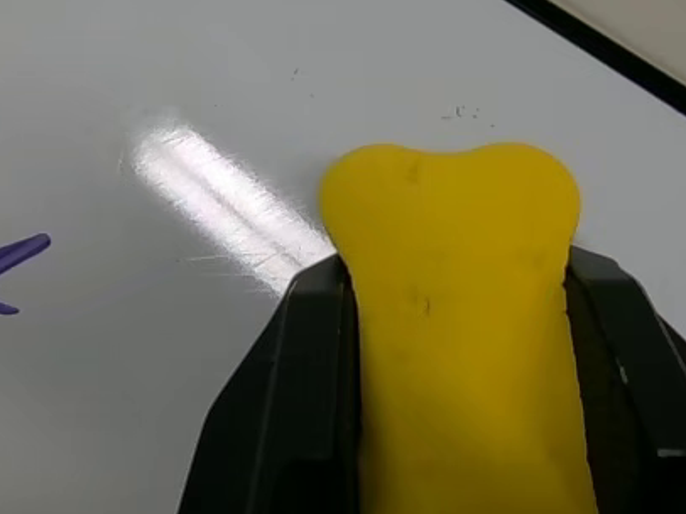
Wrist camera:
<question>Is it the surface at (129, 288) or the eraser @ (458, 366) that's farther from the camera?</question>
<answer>The surface at (129, 288) is further.</answer>
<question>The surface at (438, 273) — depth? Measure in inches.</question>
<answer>Maybe 3.4 in.</answer>
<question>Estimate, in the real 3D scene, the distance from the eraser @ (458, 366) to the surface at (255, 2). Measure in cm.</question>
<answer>My estimate is 7.8 cm.</answer>
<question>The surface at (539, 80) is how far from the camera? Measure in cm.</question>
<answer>Roughly 11.1 cm.</answer>
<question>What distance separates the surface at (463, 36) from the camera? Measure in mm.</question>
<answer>I'd estimate 115 mm.</answer>
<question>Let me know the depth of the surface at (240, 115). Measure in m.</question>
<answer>0.116 m from the camera.</answer>
